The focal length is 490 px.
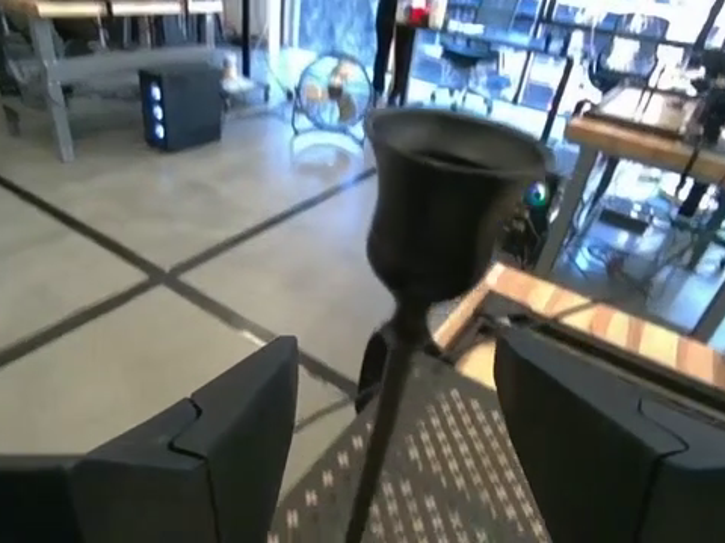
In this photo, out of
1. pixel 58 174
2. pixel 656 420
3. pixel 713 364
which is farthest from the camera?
pixel 58 174

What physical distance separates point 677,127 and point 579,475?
6.394 ft

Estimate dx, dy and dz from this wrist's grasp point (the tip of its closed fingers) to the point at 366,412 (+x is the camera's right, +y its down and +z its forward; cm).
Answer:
(-0.6, 7.7, 22.7)

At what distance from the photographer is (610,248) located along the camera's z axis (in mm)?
2521

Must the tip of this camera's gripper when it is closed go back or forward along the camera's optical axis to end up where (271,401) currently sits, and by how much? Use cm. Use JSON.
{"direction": "back", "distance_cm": 2.7}

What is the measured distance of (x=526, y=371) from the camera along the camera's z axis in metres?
0.091

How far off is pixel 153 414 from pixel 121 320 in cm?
48.8

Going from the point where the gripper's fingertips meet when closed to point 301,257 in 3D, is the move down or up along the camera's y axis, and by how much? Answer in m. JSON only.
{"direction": "up", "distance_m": 0.088}

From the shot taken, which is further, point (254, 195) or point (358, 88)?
point (358, 88)

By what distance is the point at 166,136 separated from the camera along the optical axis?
3.072 metres

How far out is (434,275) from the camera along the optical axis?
0.088 metres

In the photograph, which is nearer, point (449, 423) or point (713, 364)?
point (449, 423)

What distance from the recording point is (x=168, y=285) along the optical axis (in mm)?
2007

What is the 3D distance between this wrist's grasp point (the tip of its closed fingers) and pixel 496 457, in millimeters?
269

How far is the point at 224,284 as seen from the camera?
2.066m

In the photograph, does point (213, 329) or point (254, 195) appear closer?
point (213, 329)

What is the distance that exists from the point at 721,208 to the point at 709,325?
131.7 centimetres

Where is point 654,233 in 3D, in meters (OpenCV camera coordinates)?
(1.569, -0.207, 2.640)

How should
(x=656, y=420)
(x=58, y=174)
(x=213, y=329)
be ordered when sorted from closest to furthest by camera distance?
(x=656, y=420) → (x=213, y=329) → (x=58, y=174)

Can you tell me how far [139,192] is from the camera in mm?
2670

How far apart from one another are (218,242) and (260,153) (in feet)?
4.025

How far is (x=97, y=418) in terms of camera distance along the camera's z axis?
4.697 ft

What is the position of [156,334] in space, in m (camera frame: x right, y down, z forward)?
(-0.751, 0.228, 1.760)

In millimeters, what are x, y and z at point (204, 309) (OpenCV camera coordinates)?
(-621, 151, 1907)

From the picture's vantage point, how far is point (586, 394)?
7.6 centimetres

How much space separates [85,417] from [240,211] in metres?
1.412

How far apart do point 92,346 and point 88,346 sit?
0.048 ft
